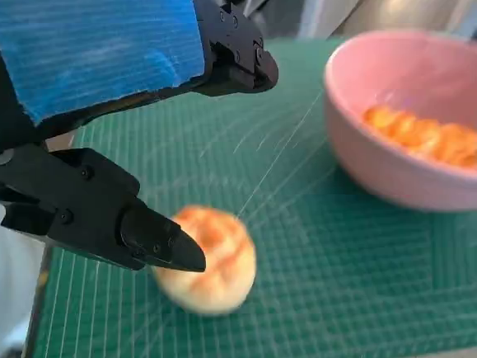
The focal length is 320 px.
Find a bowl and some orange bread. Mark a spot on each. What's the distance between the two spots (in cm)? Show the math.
Bowl: pixel (419, 73), depth ≈ 31.9 cm
Orange bread: pixel (216, 291), depth ≈ 19.9 cm
Difference across the image ≈ 26.7 cm
Depth difference = 31.9 - 19.9 = 12.0 cm
Distance = √(difference across the image² + depth difference²) = √(26.7² + 12.0²) = 29.3 cm
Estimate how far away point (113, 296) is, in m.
0.241
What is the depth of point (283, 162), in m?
0.336
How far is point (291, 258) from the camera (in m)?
0.265
